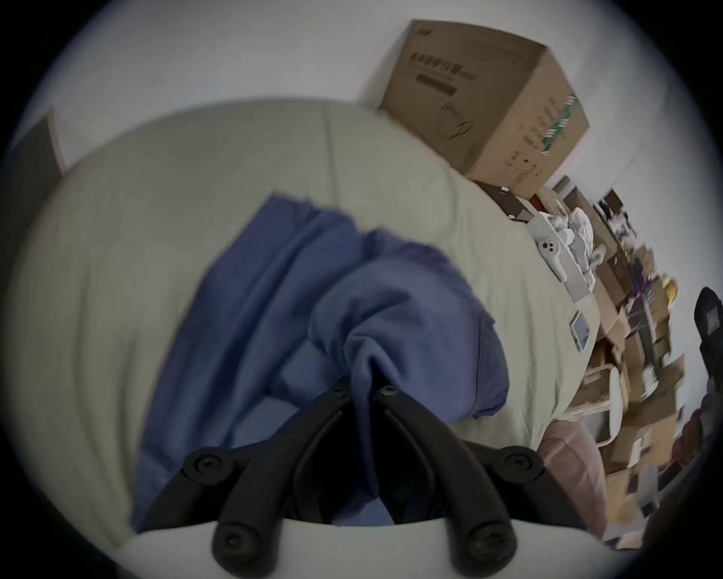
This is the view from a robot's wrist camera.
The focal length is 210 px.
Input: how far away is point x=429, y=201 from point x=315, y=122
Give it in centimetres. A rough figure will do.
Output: I'd say 37cm.
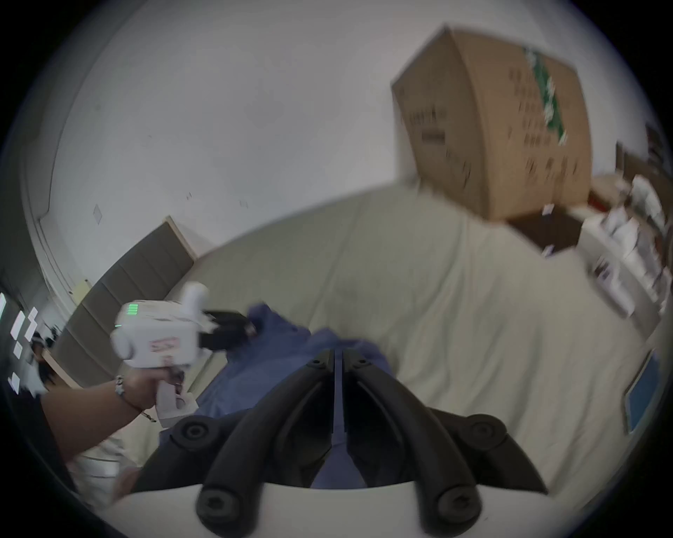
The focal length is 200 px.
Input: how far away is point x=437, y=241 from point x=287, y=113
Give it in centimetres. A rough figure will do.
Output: I'd say 86cm.
